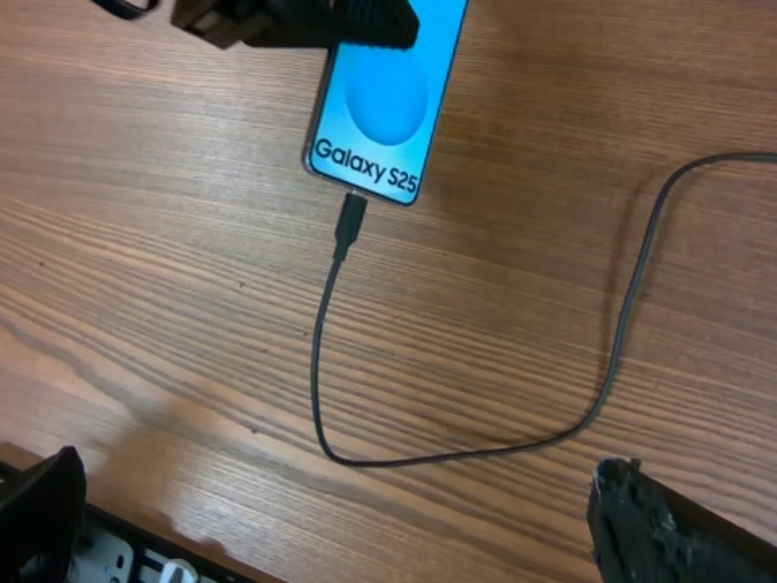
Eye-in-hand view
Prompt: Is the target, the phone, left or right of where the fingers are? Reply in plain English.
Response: For the phone, it's right.

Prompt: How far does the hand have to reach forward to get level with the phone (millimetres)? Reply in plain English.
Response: 213 mm along the approach axis.

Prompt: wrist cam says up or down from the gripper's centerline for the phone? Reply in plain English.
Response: It has to go up to point at the phone.

